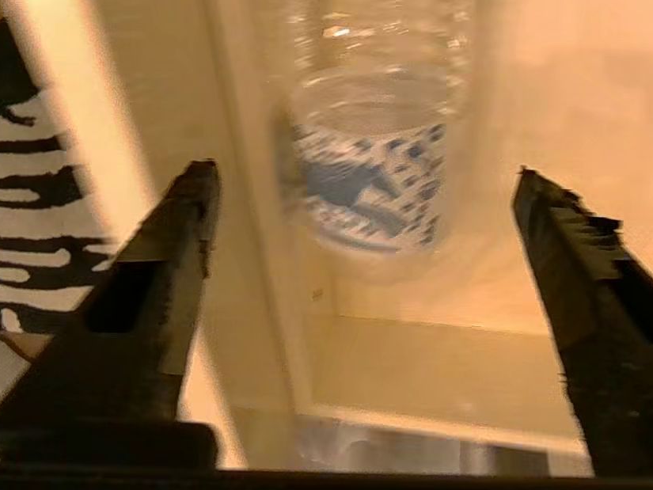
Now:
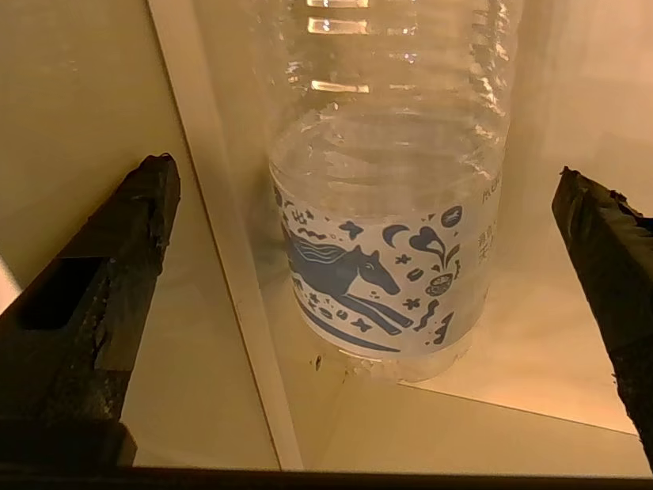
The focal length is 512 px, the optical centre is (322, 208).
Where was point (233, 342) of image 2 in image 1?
[257, 270]
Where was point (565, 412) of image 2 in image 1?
[516, 334]
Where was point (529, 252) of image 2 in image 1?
[482, 193]
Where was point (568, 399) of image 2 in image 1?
[518, 321]
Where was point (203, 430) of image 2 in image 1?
[241, 334]
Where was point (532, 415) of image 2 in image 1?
[490, 340]
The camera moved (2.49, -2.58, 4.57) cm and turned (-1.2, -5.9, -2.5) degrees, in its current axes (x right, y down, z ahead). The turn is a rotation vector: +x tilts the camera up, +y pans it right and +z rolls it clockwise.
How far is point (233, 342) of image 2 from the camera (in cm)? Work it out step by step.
In image 1: (257, 270)
Lens distortion: small
Corrected for the turn = (257, 270) rotated by (1.2, 5.9, 2.5) degrees = (308, 257)
Shift in y = 257 − 342 = -85 px
Pixels from centre = 257 − 208 = 49 px
Depth = (focal length × move down − pixels from centre × move ahead) ÷ shift = (512 × (-2.58) − 49 × 4.57) ÷ (-85) = (-1320.96 − 223.93) ÷ (-85) = -1544.89 ÷ (-85) = 18.2 cm
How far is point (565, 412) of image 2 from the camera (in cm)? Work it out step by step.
In image 1: (516, 334)
Lens distortion: small
Corrected for the turn = (516, 334) rotated by (1.2, 5.9, 2.5) degrees = (572, 338)
Shift in y = 338 − 412 = -74 px
Pixels from centre = 338 − 208 = 130 px
Depth = (focal length × move down − pixels from centre × move ahead) ÷ shift = (512 × (-2.58) − 130 × 4.57) ÷ (-74) = (-1320.96 − 594.1) ÷ (-74) = -1915.06 ÷ (-74) = 25.9 cm
